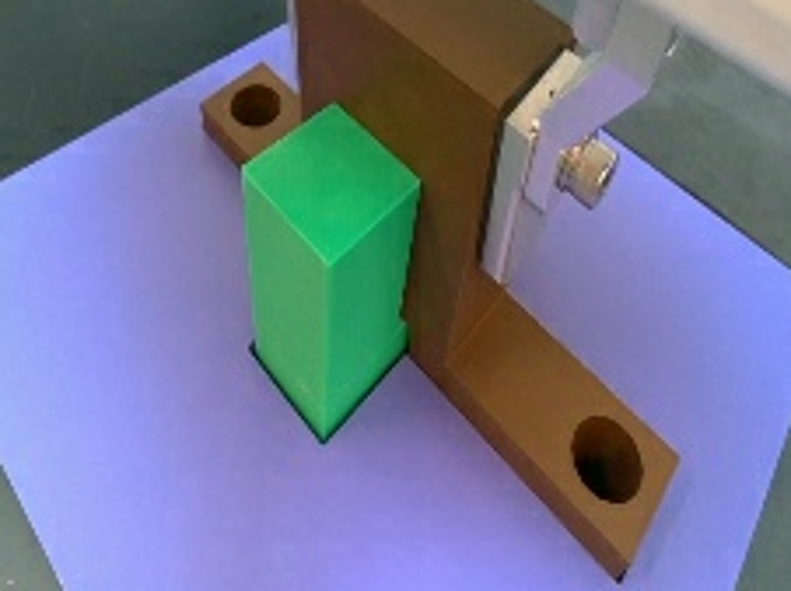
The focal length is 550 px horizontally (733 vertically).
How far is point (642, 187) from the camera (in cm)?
22.6
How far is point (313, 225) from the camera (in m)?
0.120
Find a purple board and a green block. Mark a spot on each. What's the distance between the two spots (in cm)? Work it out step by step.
Purple board: at (208, 547), depth ≈ 13.4 cm
Green block: at (330, 215), depth ≈ 12.2 cm
Gap in the image plane ≈ 6.8 cm
Depth gap = 13.4 − 12.2 = 1.2 cm
Straight-line distance = √(gap in the image plane² + depth gap²) = √(6.8² + 1.2²) = 6.9 cm
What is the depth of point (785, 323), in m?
0.197
